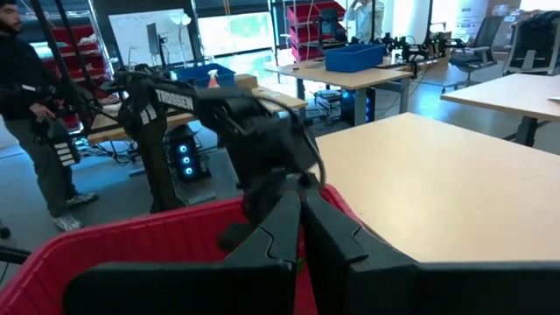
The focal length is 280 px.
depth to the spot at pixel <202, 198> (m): 2.47
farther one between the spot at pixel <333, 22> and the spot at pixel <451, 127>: spot at pixel <333, 22>
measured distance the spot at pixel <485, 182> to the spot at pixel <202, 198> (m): 2.10
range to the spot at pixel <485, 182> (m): 0.83
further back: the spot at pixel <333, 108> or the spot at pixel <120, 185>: spot at pixel <333, 108>
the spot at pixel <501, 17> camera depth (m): 4.06
